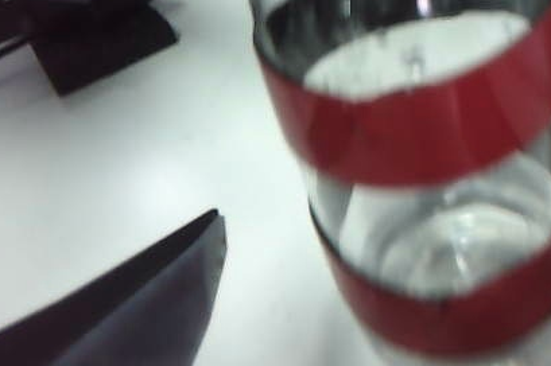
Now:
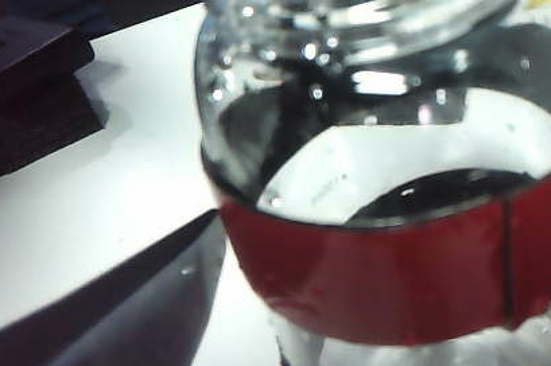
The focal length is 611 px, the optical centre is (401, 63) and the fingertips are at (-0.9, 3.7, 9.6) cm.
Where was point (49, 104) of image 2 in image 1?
[134, 24]
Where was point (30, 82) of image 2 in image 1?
[119, 7]
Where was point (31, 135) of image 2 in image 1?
[124, 46]
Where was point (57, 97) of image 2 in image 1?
[140, 19]
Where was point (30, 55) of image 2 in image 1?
out of view
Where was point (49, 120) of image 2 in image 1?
[136, 35]
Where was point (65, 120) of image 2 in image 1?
[149, 35]
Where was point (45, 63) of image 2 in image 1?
out of view
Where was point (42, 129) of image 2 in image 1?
[132, 42]
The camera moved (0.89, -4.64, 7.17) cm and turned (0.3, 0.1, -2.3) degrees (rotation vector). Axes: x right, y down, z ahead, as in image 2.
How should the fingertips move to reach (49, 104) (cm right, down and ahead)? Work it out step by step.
Same point in image 1: (134, 24)
Lens distortion: small
Corrected for the turn = (134, 24) rotated by (-0.3, -0.1, 2.3) degrees = (135, 16)
Parallax in y = 16 - 104 = -88 px
Pixels from centre = 16 - 63 = -47 px
Depth = (focal length * move down - pixels from centre * move ahead) / parallax = (611 * (-4.64) - (-47) * 7.17) / (-88) = (-2835.04 - (-336.99)) / (-88) = -2498.05 / (-88) = 28.4 cm
Right of the camera ~ -16.2 cm
Down from the camera ~ 1.9 cm
Offset = (right, down, depth) - fingertips = (-16.2, 1.9, 28.4) - (-0.9, 3.7, 9.6) = (-15.3, -1.8, 18.8) cm
Between the fingers? no
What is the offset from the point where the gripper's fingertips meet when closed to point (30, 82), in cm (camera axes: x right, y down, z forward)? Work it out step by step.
Same point in image 1: (119, 7)
Lens distortion: small
Corrected for the turn = (119, 7) rotated by (-0.3, -0.1, 2.3) degrees = (120, -1)
Parallax in x = 120 - 30 = 90 px
Pixels from centre = 120 - 401 = -281 px
Depth = (focal length * move right - pixels from centre * move ahead) / parallax = (611 * 0.89 - (-281) * 7.17) / 90 = (543.79 - (-2014.77)) / 90 = 2558.56 / 90 = 28.4 cm
Right of the camera ~ -17.1 cm
Down from the camera ~ 0.9 cm
Offset = (right, down, depth) - fingertips = (-17.1, 0.9, 28.4) - (-0.9, 3.7, 9.6) = (-16.2, -2.8, 18.8) cm
Between the fingers? no
